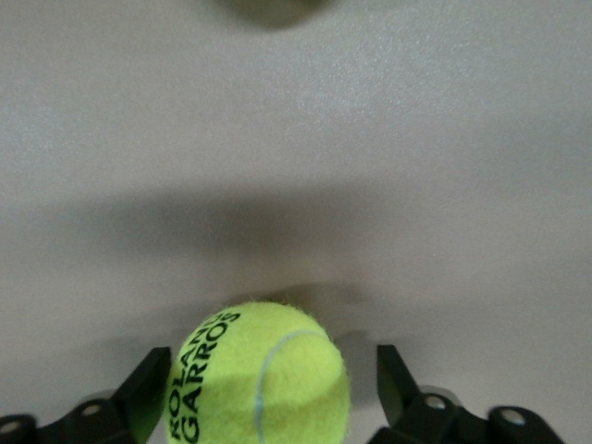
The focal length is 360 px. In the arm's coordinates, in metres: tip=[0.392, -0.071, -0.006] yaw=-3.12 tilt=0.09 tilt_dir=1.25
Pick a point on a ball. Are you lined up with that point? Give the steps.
Ball: at (260, 379)
Where the gripper would land: (275, 350)
Offset right in the image ≈ 0.000 m
Offset up in the image ≈ 0.019 m, after correcting for the viewing angle (in raw pixels, the point is below the landing spot)
Image right, in the arm's axes = (cos(yaw), sin(yaw)) = (cos(-3.12), sin(-3.12)) = (-1.000, -0.022)
Image up, in the arm's axes = (-sin(yaw), cos(yaw)) = (0.022, -1.000)
Move = offset right × image right + offset up × image up = 0.000 × (-1.000, -0.022) + 0.019 × (0.022, -1.000) = (0.000, -0.019) m
New position = tip + move = (0.392, -0.071) + (0.000, -0.019) = (0.392, -0.090) m
Length of the move = √(0.000² + (-0.019)²) = 0.019 m
Lined up (within 0.02 m)? 0.019 < 0.02, so yes
